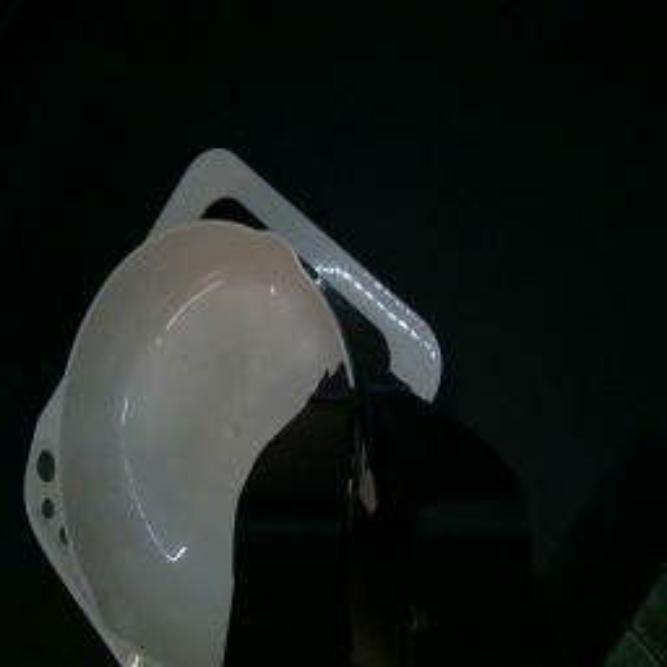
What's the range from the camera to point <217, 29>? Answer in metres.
Approx. 0.216 m
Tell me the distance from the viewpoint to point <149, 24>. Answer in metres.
Approx. 0.226 m
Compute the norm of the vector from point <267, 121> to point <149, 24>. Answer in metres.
Approx. 0.088 m
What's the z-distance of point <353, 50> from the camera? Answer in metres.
Approx. 0.200 m
